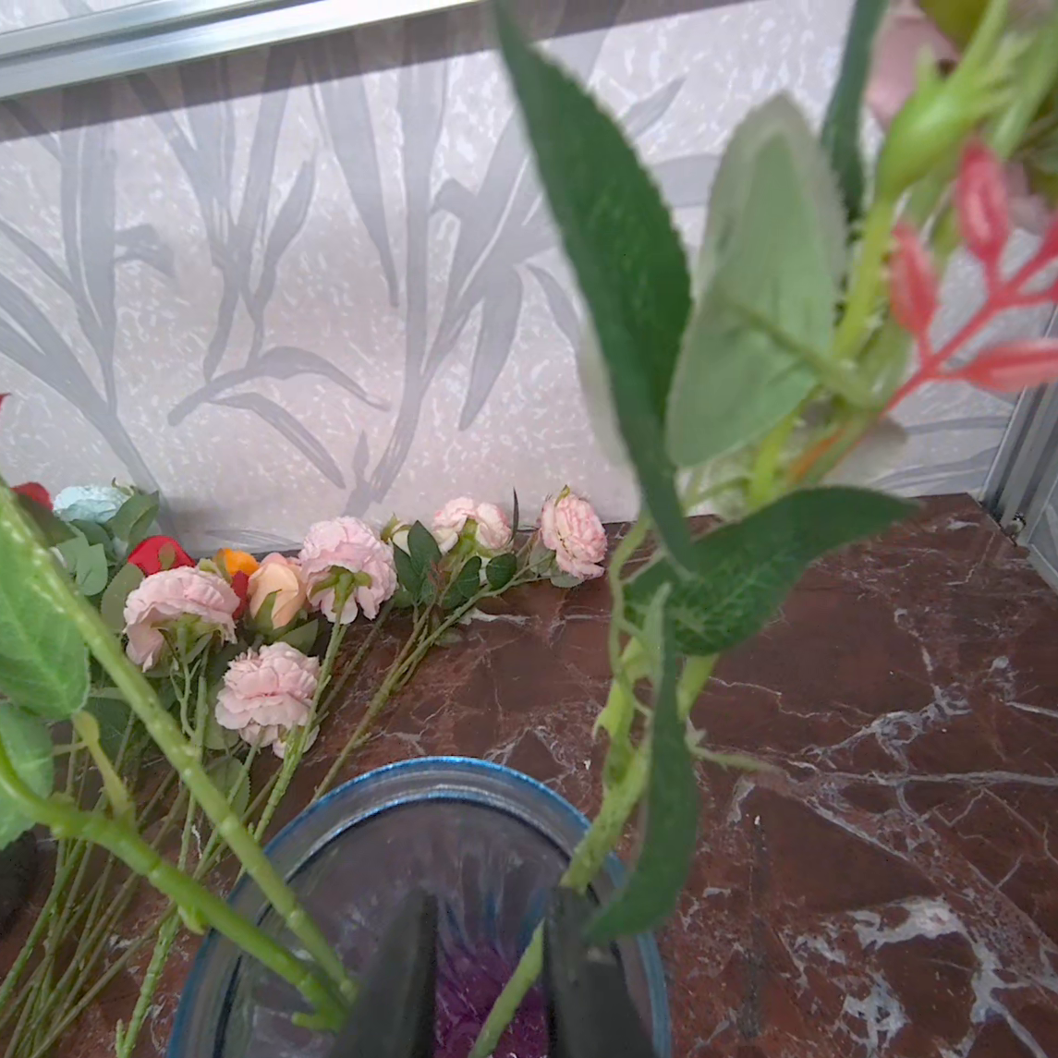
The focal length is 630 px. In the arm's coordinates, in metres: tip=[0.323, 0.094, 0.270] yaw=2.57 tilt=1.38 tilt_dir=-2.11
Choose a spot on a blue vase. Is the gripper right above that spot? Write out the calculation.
Blue vase: pixel (434, 777)
Where the gripper would land: below the image
Offset right in the image ≈ -0.018 m
Offset up in the image ≈ 0.052 m
Image right, in the arm's axes = (cos(yaw), sin(yaw)) = (cos(2.57), sin(2.57)) = (-0.841, 0.541)
Image up, in the arm's axes = (-sin(yaw), cos(yaw)) = (-0.541, -0.841)
Move = offset right · image right + offset up · image up = -0.018 · (-0.841, 0.541) + 0.052 · (-0.541, -0.841) = (-0.013, -0.053) m
New position = tip + move = (0.323, 0.094) + (-0.013, -0.053) = (0.310, 0.041) m
Distance to move = √((-0.013)² + (-0.053)²) = 0.055 m
Lined up (within 0.02 m)? 0.055 ≥ 0.02, so no
